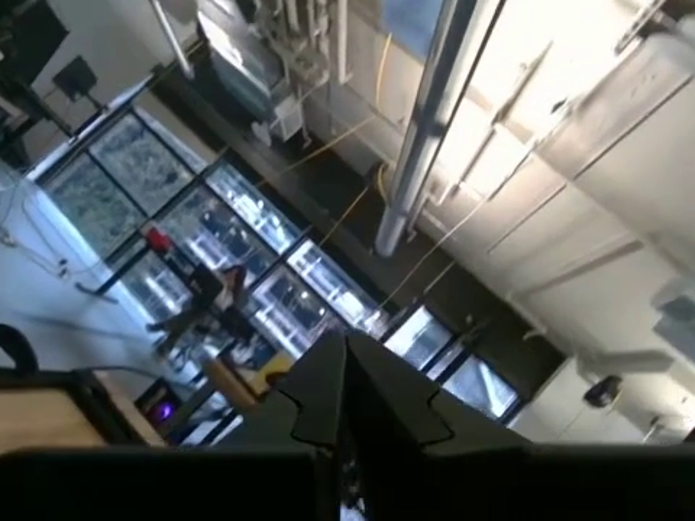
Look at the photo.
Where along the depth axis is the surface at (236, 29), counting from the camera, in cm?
Approx. 400.4 cm
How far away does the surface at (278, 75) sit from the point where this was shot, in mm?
Approx. 4205 mm
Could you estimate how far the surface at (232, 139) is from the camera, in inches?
Approx. 187.5 in
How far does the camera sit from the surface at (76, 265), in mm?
Approx. 4244 mm
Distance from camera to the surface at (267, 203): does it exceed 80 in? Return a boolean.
True
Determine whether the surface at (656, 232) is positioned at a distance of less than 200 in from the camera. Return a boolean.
True
